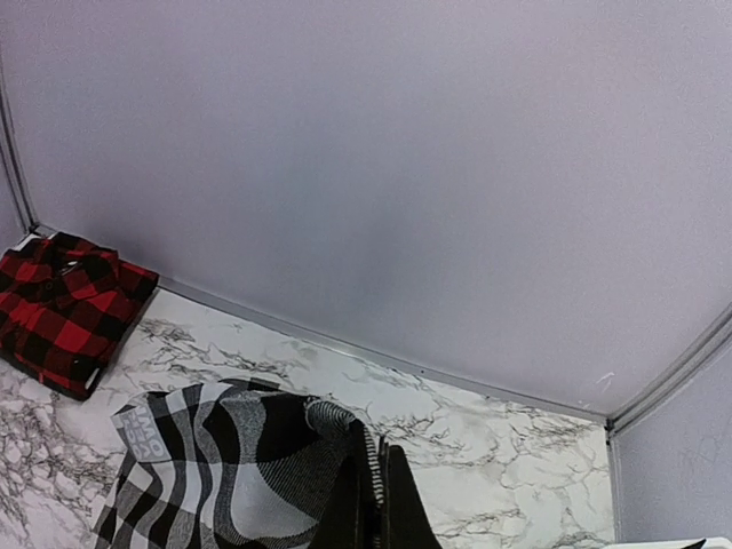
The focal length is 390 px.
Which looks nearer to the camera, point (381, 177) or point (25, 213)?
point (381, 177)

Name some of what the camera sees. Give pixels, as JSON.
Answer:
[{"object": "pinched cloth", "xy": [286, 458]}]

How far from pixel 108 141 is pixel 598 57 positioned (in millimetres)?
605

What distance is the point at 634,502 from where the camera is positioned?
434 mm

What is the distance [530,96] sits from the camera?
0.322 metres

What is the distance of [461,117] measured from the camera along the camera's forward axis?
353 millimetres

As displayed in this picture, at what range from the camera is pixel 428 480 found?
0.443 metres

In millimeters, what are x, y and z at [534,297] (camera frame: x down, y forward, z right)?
(33, 461, 225)

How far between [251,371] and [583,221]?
454 millimetres

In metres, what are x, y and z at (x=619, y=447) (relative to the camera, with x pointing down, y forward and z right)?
(0.300, 0.521, 0.448)

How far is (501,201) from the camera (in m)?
0.398

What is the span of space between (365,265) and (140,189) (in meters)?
0.342

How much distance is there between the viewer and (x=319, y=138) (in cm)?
40.2

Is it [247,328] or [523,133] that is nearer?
[523,133]

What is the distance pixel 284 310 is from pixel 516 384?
38.0 cm

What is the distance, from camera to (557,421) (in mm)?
542

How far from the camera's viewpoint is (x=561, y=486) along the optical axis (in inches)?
17.95

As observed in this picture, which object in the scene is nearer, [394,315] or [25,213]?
[394,315]
